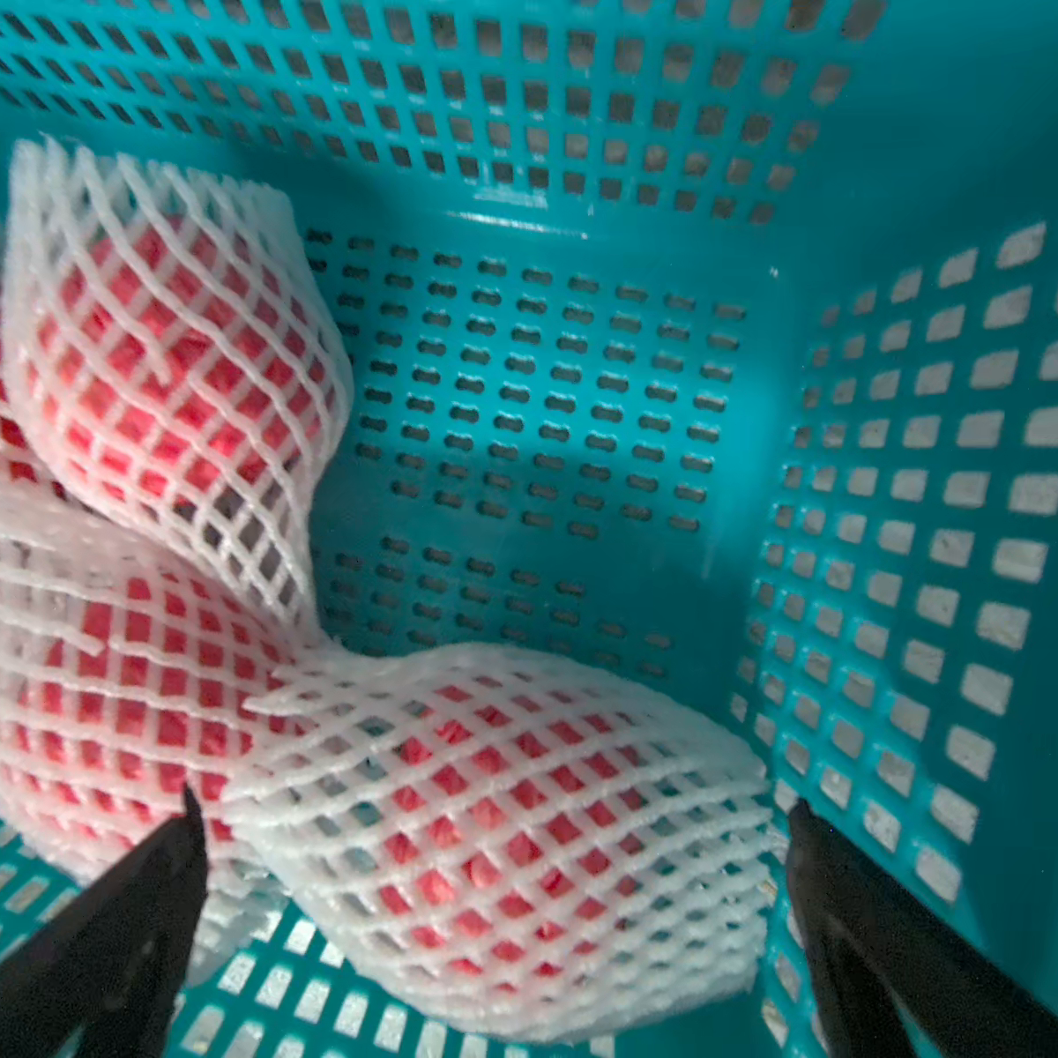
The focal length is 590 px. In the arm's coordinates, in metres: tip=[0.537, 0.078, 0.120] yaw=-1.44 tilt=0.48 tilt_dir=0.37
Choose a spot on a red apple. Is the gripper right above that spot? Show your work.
Red apple: at (483, 761)
Where the gripper would land: (520, 774)
Error right in the picture ≈ -0.008 m
Error up in the picture ≈ 0.002 m
Picture right, in the arm's axes = (cos(yaw), sin(yaw)) = (cos(-1.44), sin(-1.44)) = (0.130, -0.991)
Picture up, in the arm's axes = (-sin(yaw), cos(yaw)) = (0.991, 0.130)
Move = error right × picture right + error up × picture up = -0.008 × (0.130, -0.991) + 0.002 × (0.991, 0.130) = (0.001, 0.008) m
Goal = tip + move = (0.537, 0.078) + (0.001, 0.008) = (0.538, 0.086) m
Length of the move = √(0.001² + 0.008²) = 0.008 m
Lined up (within 0.02 m)? 0.008 < 0.02, so yes
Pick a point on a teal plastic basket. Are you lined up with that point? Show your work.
Teal plastic basket: at (962, 274)
Where the gripper would land: (520, 774)
Error right in the picture ≈ 0.092 m
Error up in the picture ≈ 0.098 m
Picture right, in the arm's axes = (cos(yaw), sin(yaw)) = (cos(-1.44), sin(-1.44)) = (0.130, -0.991)
Picture up, in the arm's axes = (-sin(yaw), cos(yaw)) = (0.991, 0.130)
Move = error right × picture right + error up × picture up = 0.092 × (0.130, -0.991) + 0.098 × (0.991, 0.130) = (0.109, -0.078) m
Goal = tip + move = (0.537, 0.078) + (0.109, -0.078) = (0.646, 0.000) m
Length of the move = √(0.109² + (-0.078)²) = 0.134 m
Lined up (within 0.02 m)? 0.134 ≥ 0.02, so no
